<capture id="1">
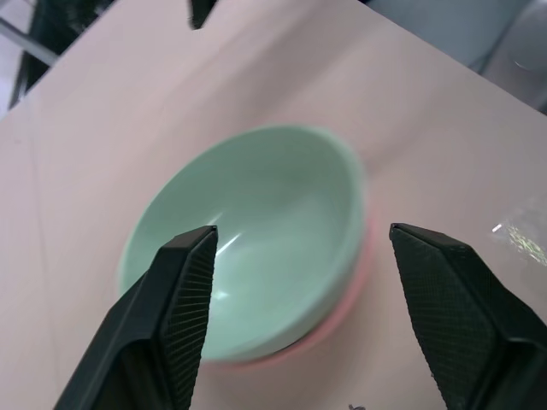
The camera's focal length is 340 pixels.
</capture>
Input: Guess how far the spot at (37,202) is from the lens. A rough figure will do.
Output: Around 16 in.
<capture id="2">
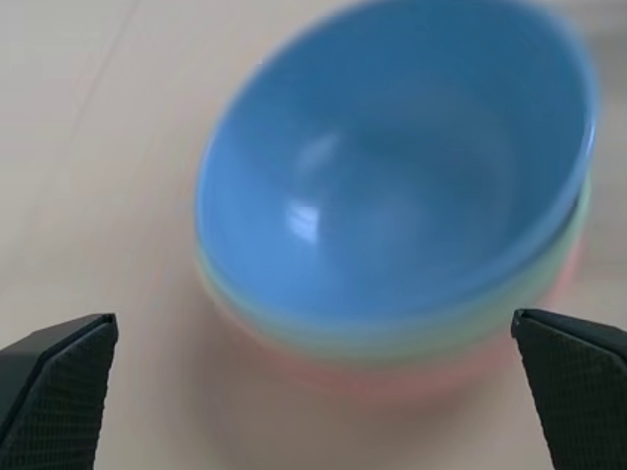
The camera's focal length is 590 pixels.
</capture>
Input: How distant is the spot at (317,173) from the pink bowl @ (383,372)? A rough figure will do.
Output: Around 4 in.
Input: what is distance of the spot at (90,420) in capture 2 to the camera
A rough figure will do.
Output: Around 3 in.
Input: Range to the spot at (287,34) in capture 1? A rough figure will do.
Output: Around 13 in.
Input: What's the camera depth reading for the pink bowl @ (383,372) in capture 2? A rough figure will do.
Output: Around 8 in.
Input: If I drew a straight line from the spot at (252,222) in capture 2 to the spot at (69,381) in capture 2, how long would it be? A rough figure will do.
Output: Around 7 in.
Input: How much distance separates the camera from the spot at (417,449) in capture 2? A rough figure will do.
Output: Around 8 in.
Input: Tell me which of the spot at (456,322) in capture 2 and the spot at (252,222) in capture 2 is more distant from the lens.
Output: The spot at (252,222) in capture 2.
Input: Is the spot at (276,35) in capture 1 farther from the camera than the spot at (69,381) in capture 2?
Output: Yes.
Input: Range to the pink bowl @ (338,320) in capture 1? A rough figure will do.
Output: Around 7 in.
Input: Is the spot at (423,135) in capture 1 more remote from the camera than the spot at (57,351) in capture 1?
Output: No.
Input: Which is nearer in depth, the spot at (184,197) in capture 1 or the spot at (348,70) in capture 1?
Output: The spot at (184,197) in capture 1.
